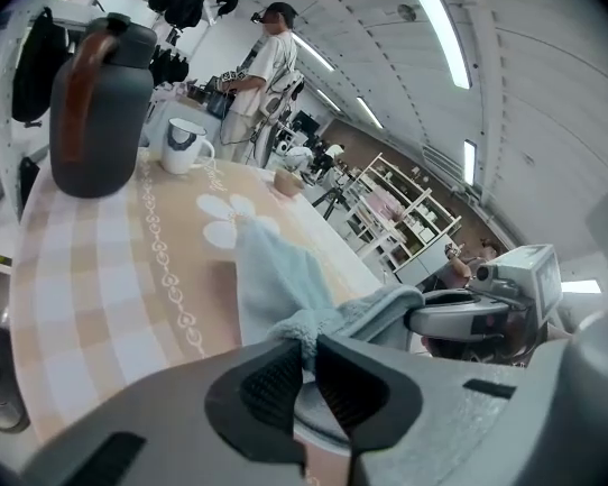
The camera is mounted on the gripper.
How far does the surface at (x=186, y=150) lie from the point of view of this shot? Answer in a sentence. The surface at (x=186, y=150) is at a depth of 0.25 m.
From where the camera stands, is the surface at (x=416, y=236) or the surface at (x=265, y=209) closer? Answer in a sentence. Of the surface at (x=416, y=236) and the surface at (x=265, y=209), the shallower in depth is the surface at (x=265, y=209).
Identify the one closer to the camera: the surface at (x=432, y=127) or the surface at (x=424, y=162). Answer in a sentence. Depth-wise, of the surface at (x=432, y=127) and the surface at (x=424, y=162), the nearer is the surface at (x=432, y=127).
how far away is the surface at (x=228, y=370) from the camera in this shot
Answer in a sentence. The depth of the surface at (x=228, y=370) is 0.06 m.
